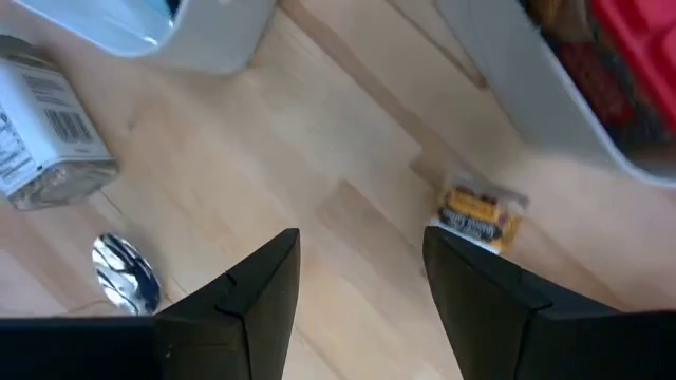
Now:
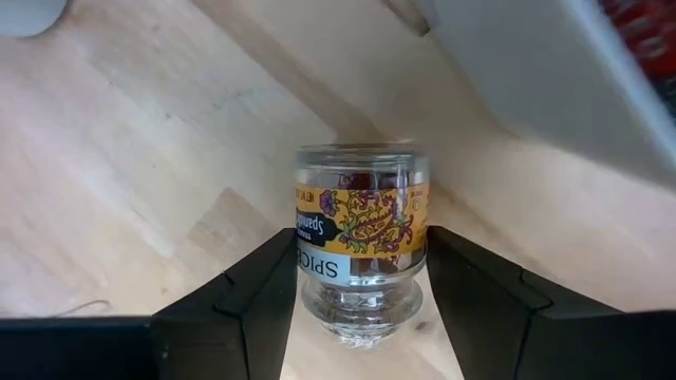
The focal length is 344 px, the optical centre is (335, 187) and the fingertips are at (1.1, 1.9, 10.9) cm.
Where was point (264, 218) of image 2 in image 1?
[369, 202]
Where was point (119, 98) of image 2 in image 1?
[275, 115]
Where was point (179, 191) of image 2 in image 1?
[309, 181]
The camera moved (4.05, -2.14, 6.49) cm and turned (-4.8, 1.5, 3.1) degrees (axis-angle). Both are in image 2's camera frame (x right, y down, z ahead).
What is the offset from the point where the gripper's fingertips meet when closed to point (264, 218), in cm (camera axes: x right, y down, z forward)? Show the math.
In image 1: (369, 202)
Lens distortion: small
Corrected for the turn = (369, 202) rotated by (4.8, -1.5, -3.1) degrees = (360, 172)
Shift in x = 360 - 264 = 96 px
Pixels from centre = 360 - 335 = 25 px
Depth = (focal length * move right - pixels from centre * move ahead) / shift = (344 * 4.05 - 25 * 6.49) / 96 = (1393.2 - 162.25) / 96 = 1230.95 / 96 = 12.8 cm
Right of the camera = (x - centre x) * depth / focal length = (264 - 335) * 12.8 / 344 = -2.6 cm
Down from the camera = (y - centre y) * depth / focal length = (218 - 187) * 12.8 / 344 = 1.2 cm
Offset = (right, down, depth) - fingertips = (-2.6, 1.2, 12.8) - (1.1, 1.9, 10.9) = (-3.7, -0.7, 1.9) cm
If I closed now, would that point be between the fingertips? no
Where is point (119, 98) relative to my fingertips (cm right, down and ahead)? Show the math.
In image 1: (275, 115)
Lens distortion: small
Corrected for the turn = (275, 115) rotated by (4.8, -1.5, -3.1) degrees = (260, 88)
Shift in x = 260 - 119 = 141 px
Pixels from centre = 260 - 335 = -75 px
Depth = (focal length * move right - pixels from centre * move ahead) / shift = (344 * 4.05 - (-75) * 6.49) / 141 = (1393.2 - (-486.75)) / 141 = 1879.95 / 141 = 13.3 cm
Right of the camera = (x - centre x) * depth / focal length = (119 - 335) * 13.3 / 344 = -8.4 cm
Down from the camera = (y - centre y) * depth / focal length = (98 - 187) * 13.3 / 344 = -3.4 cm
Offset = (right, down, depth) - fingertips = (-8.4, -3.4, 13.3) - (1.1, 1.9, 10.9) = (-9.5, -5.3, 2.4) cm
If I closed now, would that point be between the fingertips? no
